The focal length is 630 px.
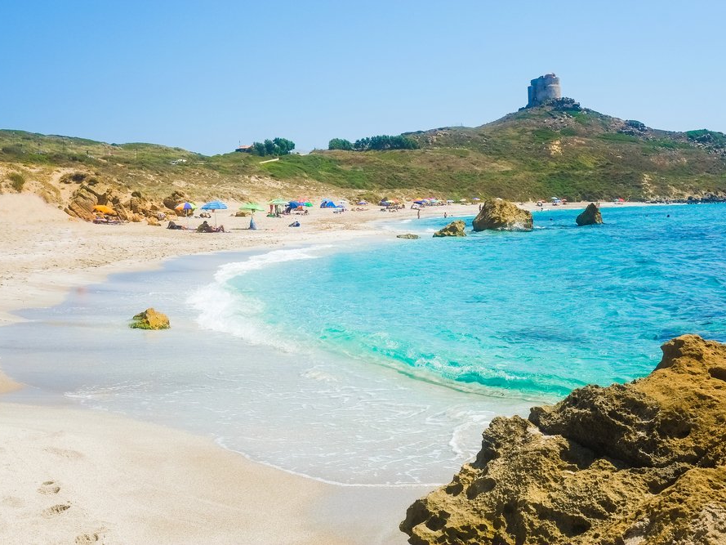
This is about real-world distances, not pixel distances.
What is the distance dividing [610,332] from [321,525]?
9499 mm

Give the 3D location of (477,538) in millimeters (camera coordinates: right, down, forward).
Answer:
(646, 1500, 3575)

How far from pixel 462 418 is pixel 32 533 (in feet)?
15.1

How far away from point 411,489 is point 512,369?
15.4ft

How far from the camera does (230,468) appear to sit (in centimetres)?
569

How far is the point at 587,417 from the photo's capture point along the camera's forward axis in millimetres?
3911

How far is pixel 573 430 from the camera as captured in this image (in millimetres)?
3986

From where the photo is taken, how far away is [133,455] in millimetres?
5861

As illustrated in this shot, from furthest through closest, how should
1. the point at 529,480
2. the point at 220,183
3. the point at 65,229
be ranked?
the point at 220,183
the point at 65,229
the point at 529,480

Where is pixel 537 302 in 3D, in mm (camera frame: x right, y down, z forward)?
(4466, 773, 16144)

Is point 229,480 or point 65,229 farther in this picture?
point 65,229

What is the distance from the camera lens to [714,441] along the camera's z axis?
3435mm

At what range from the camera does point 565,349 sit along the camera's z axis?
1108cm

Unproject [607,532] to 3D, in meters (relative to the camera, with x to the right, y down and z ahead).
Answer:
(1.21, 1.29, 3.13)

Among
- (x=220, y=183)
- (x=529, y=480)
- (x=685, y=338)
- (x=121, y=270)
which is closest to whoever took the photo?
(x=529, y=480)

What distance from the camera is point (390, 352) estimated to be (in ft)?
35.3

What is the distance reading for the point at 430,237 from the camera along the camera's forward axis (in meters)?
39.3

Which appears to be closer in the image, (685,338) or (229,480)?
(685,338)

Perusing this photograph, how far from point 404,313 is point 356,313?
1119 mm

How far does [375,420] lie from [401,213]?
58.9m

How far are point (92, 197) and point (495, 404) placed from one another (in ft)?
111

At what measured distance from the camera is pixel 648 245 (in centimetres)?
3414
